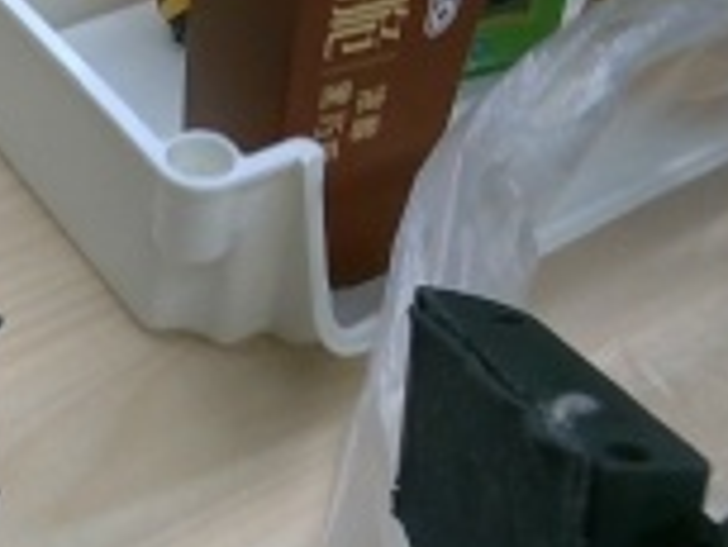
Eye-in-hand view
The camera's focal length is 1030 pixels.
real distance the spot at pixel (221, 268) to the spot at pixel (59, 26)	7 in.
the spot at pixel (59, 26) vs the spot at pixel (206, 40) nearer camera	The spot at pixel (206, 40).
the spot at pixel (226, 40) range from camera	10 in.
